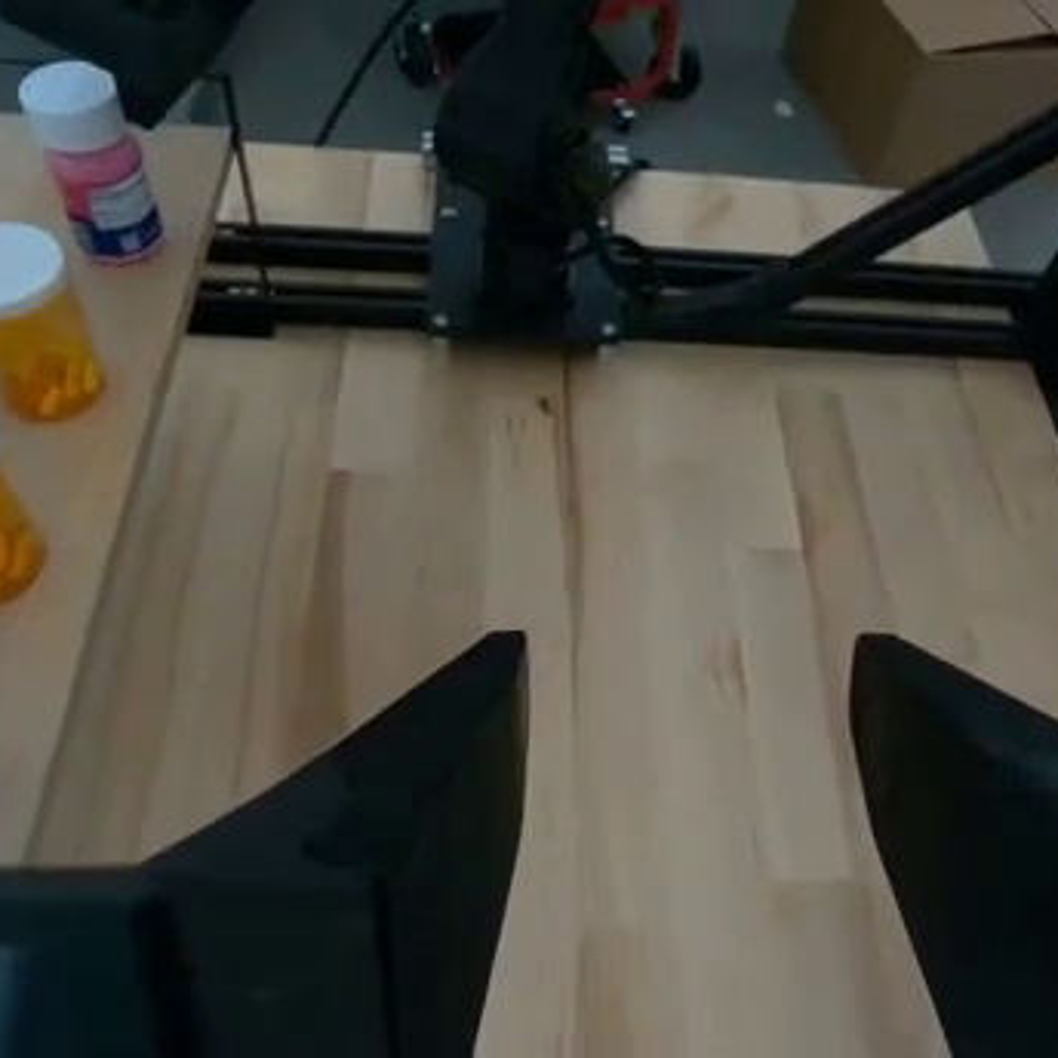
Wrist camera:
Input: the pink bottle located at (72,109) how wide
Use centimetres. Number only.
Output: 3.5
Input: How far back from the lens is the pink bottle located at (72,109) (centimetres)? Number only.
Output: 39.4
